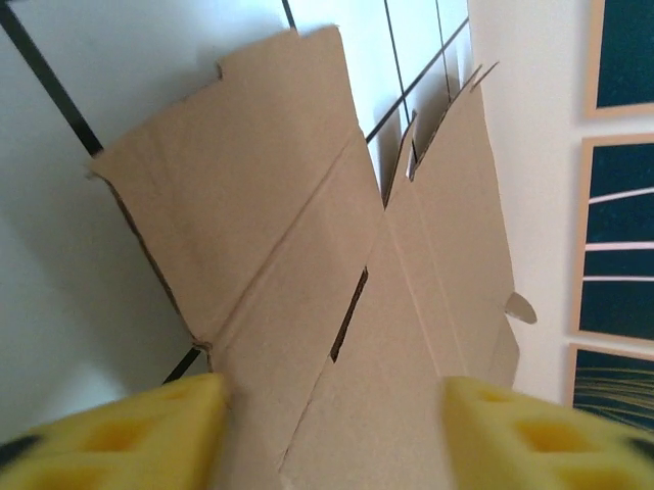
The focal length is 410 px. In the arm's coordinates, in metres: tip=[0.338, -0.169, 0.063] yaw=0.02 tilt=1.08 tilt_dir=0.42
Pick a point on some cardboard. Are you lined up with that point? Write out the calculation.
Cardboard: pixel (307, 235)
Where the gripper would land if lowered vertically: (175, 351)
Gap right in the image ≈ 0.068 m
Gap up in the image ≈ 0.031 m
Image right, in the arm's axes = (cos(yaw), sin(yaw)) = (cos(0.02), sin(0.02)) = (1.000, 0.020)
Image up, in the arm's axes = (-sin(yaw), cos(yaw)) = (-0.020, 1.000)
Move = gap right * image right + gap up * image up = 0.068 * (1.000, 0.020) + 0.031 * (-0.020, 1.000) = (0.067, 0.032) m
Goal = tip + move = (0.338, -0.169) + (0.067, 0.032) = (0.405, -0.137) m
Distance to move = sqrt(0.067^2 + 0.032^2) = 0.074 m
Lined up (within 0.02 m)? 0.074 >= 0.02, so no
